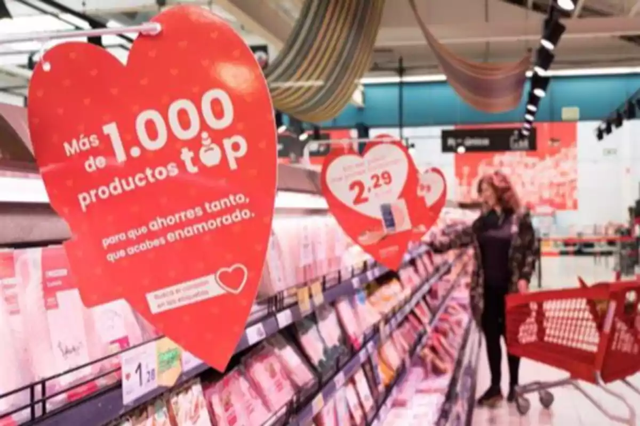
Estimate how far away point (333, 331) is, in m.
3.02
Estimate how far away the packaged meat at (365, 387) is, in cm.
337.1
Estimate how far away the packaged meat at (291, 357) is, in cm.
253.7
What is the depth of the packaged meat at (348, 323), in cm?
324.8
